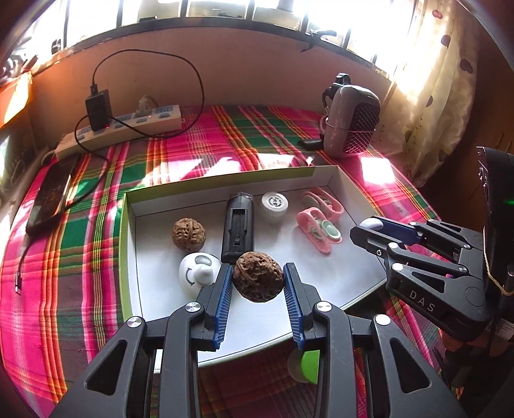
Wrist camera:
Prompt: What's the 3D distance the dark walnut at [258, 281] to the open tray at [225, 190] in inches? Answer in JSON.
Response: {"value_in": 4.5}

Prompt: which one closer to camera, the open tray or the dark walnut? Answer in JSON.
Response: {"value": "dark walnut"}

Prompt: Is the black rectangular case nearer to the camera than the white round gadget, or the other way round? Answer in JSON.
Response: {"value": "white round gadget"}

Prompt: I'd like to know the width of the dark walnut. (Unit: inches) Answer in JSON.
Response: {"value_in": 1.2}

